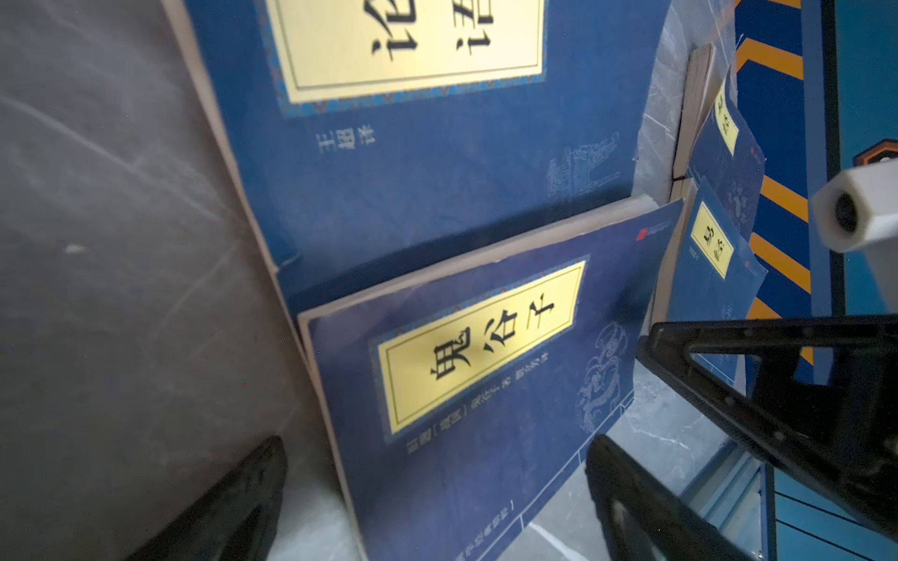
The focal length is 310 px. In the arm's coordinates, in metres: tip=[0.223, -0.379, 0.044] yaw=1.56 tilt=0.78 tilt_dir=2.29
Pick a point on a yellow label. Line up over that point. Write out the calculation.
Yellow label: at (450, 353)
Spot straight below the gripper: (417, 444)
Error right in the image ≈ 0.009 m
Error up in the image ≈ 0.027 m
Image right, in the arm's axes = (cos(yaw), sin(yaw)) = (cos(1.56), sin(1.56)) = (0.011, 1.000)
Image up, in the arm's axes = (-sin(yaw), cos(yaw)) = (-1.000, 0.011)
Move = error right × image right + error up × image up = 0.009 × (0.011, 1.000) + 0.027 × (-1.000, 0.011) = (-0.027, 0.009) m
Goal = tip + move = (0.223, -0.379) + (-0.027, 0.009) = (0.196, -0.370) m
Distance to move = √((-0.027)² + 0.009²) = 0.028 m
Lined up already (within 0.02 m)? 0.028 ≥ 0.02, so no
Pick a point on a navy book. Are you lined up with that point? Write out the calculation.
Navy book: at (718, 275)
Spot straight below the gripper: (417, 444)
Error right in the image ≈ 0.333 m
Error up in the image ≈ 0.054 m
Image right, in the arm's axes = (cos(yaw), sin(yaw)) = (cos(1.56), sin(1.56)) = (0.011, 1.000)
Image up, in the arm's axes = (-sin(yaw), cos(yaw)) = (-1.000, 0.011)
Move = error right × image right + error up × image up = 0.333 × (0.011, 1.000) + 0.054 × (-1.000, 0.011) = (-0.050, 0.334) m
Goal = tip + move = (0.223, -0.379) + (-0.050, 0.334) = (0.173, -0.045) m
Distance to move = √((-0.050)² + 0.334²) = 0.338 m
Lined up (within 0.02 m)? 0.338 ≥ 0.02, so no
